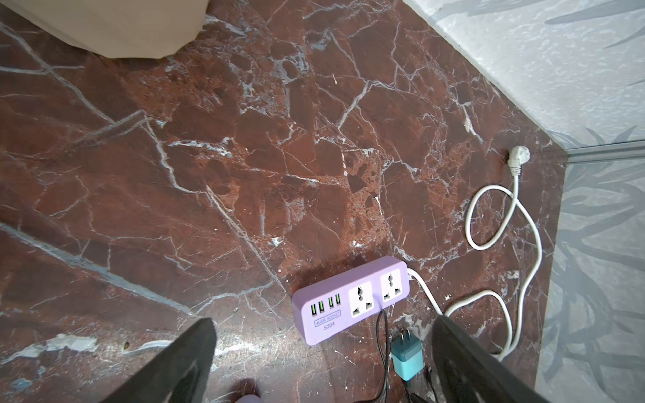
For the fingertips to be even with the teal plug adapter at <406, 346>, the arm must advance 5.7 in.
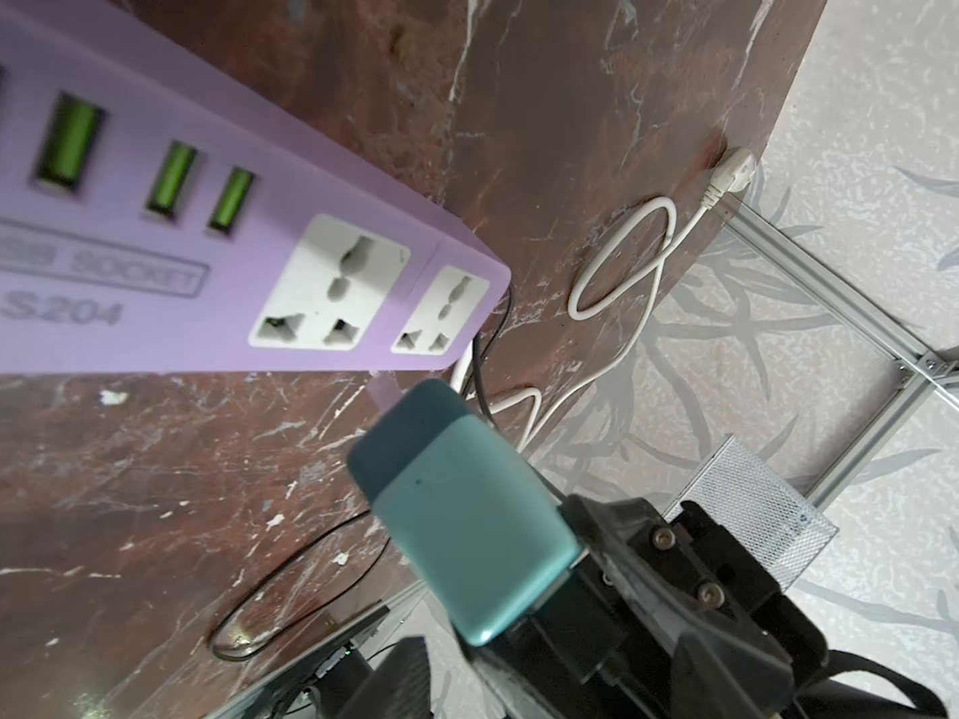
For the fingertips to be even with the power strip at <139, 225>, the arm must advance 0.5 in.
